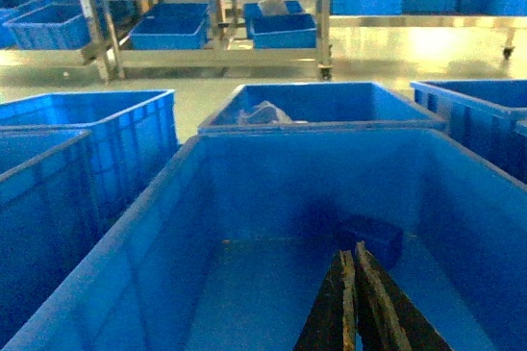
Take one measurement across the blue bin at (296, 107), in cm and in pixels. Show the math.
True size: about 33.7 cm
Edges: (218, 109), (415, 105)
Size in pixels = sqrt((415 - 218)^2 + (109 - 105)^2) = 197 px
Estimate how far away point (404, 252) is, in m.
0.510
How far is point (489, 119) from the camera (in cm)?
59.9
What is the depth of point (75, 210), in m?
0.483
